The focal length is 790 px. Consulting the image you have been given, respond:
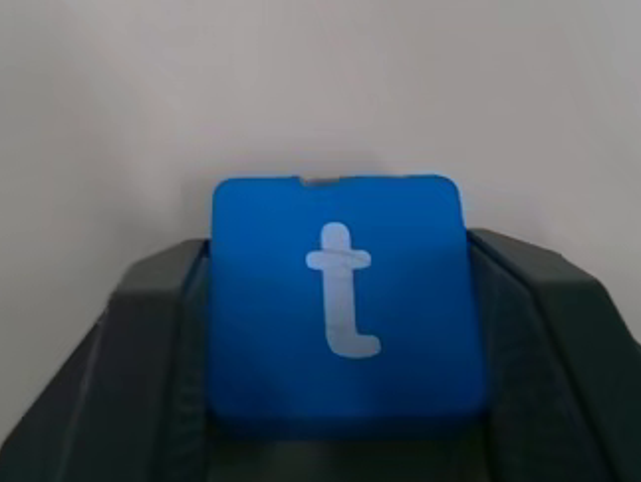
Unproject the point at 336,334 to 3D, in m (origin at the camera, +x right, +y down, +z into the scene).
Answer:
(0.002, 0.010, 0.089)

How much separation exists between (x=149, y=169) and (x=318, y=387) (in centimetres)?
4.5

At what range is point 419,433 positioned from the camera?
0.288 feet

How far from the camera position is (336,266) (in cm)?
9.3

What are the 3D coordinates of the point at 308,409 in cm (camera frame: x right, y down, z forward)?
(-0.1, 1.8, 8.5)

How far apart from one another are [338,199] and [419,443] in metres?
0.033

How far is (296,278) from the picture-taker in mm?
92

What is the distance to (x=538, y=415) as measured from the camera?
7.2 centimetres

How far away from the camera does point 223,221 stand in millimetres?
96

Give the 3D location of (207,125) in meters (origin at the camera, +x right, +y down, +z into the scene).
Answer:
(-0.017, -0.017, 0.117)

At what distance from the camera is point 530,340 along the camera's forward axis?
0.243 feet

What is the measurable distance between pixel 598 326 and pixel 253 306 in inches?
1.48

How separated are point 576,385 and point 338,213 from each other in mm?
40

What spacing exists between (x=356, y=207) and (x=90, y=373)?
0.042 meters

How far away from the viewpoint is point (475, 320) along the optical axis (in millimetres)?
90

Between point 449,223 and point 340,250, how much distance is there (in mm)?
14

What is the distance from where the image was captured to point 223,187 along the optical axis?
9.9 cm

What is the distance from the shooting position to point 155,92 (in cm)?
11.9
